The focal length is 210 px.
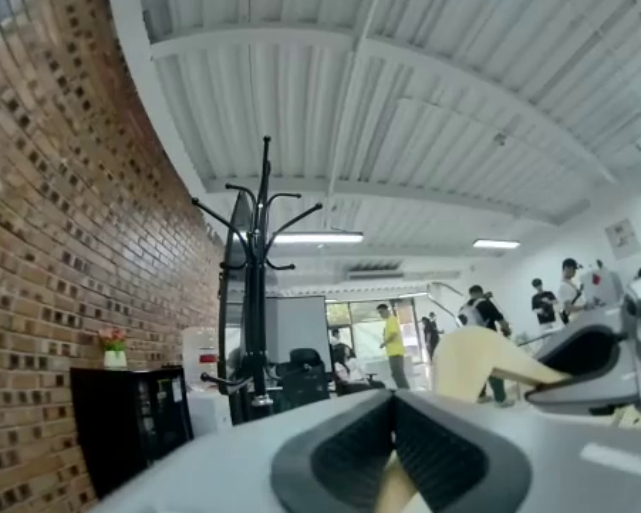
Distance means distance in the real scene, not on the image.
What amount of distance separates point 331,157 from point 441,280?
3390 mm

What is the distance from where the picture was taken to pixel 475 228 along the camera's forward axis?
116.81 inches

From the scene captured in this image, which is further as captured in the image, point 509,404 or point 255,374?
point 509,404

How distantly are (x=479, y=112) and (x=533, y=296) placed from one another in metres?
3.08

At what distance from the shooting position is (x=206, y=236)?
6.842 feet

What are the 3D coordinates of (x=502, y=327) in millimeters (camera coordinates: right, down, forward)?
(1888, 726, 1631)

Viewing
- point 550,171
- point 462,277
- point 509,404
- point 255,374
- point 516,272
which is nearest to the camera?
point 255,374

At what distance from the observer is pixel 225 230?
2.52 meters

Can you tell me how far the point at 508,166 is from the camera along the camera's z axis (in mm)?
1740

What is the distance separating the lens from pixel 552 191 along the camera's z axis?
6.118ft

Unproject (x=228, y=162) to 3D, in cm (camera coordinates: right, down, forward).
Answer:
(-88.3, -87.4, 199.1)

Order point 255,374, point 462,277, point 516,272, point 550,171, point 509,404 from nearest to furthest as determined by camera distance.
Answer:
point 255,374, point 509,404, point 550,171, point 516,272, point 462,277

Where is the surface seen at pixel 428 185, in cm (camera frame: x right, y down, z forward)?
(119.3, -85.9, 221.5)

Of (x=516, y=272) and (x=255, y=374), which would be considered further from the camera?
(x=516, y=272)

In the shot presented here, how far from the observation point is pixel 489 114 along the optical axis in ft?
4.23

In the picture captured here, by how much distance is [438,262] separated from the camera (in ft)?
12.84

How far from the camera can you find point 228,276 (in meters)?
0.65

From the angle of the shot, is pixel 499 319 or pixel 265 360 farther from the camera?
pixel 499 319

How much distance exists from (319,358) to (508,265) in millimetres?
4192

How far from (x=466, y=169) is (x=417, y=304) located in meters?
2.98

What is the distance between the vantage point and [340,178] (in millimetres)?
2211

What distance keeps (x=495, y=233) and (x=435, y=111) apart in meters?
2.91

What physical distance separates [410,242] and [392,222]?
80.2cm
